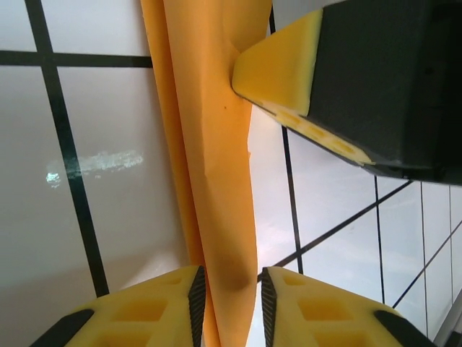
What planar move lines the claw up with the narrow folded paper near (x=209, y=145), no forward motion?
[A] left: 0.01 m and down: 0.04 m
[B] left: 0.01 m and up: 0.04 m
[B] left: 0.01 m and up: 0.04 m
depth from camera for the narrow folded paper near (x=209, y=145)
[A] 0.11 m
[B] 0.84 m
[C] 0.21 m
[D] 0.42 m
[A] 0.11 m
